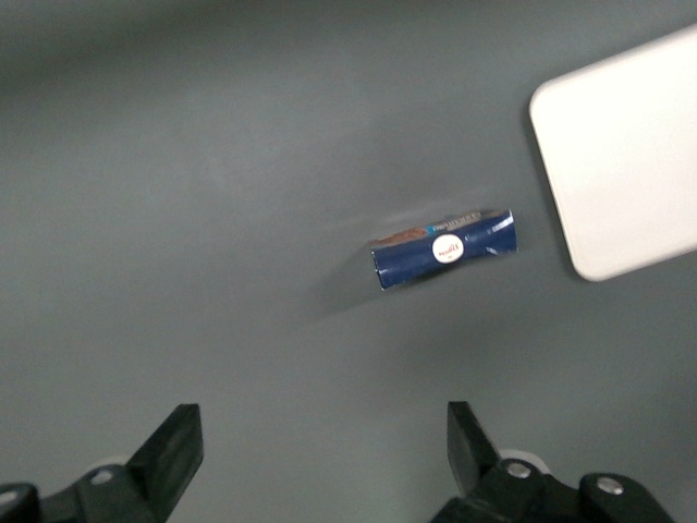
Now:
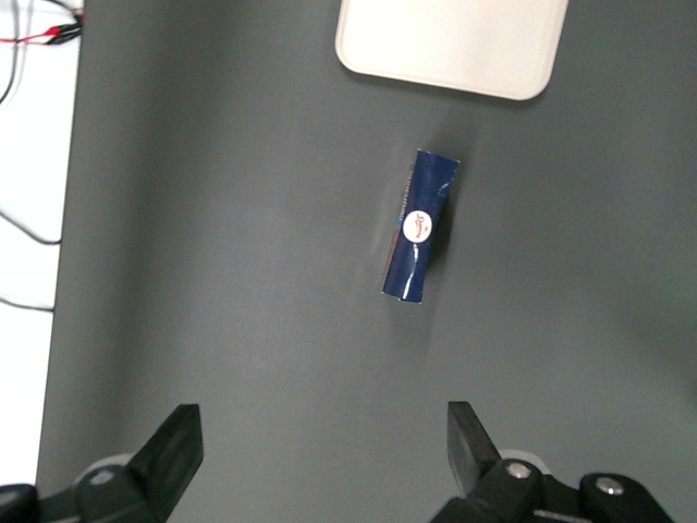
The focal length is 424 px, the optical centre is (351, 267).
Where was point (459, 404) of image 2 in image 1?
on the gripper
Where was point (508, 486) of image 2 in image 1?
on the gripper
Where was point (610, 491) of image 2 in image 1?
on the gripper
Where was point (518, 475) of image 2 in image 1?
on the gripper
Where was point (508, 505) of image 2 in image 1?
on the gripper
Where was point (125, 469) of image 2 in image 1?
on the gripper
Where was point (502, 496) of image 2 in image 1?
on the gripper
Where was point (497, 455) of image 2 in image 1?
on the gripper
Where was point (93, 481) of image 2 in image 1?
on the gripper
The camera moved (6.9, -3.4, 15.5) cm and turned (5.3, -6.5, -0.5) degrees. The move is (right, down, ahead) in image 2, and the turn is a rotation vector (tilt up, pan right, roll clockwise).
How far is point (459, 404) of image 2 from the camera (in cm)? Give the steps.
Match in image 1: it moves with the camera, so can't triangulate
Estimated depth ≈ 14.1 cm
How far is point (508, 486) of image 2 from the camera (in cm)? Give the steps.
Match in image 1: it moves with the camera, so can't triangulate
Estimated depth ≈ 9.7 cm
